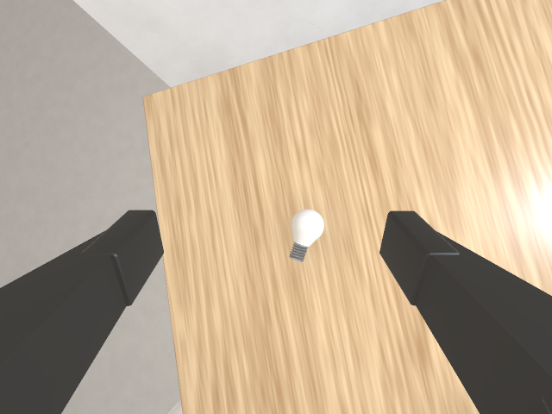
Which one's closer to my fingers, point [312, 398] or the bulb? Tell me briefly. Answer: Nearer: the bulb
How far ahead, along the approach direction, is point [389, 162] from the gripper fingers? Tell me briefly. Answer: About 14.0 cm along the axis.
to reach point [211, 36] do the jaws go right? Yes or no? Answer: No.
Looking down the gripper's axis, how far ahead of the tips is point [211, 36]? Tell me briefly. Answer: Close to 27.8 cm.
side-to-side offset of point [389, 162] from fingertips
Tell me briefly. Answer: 10.3 cm to the right.
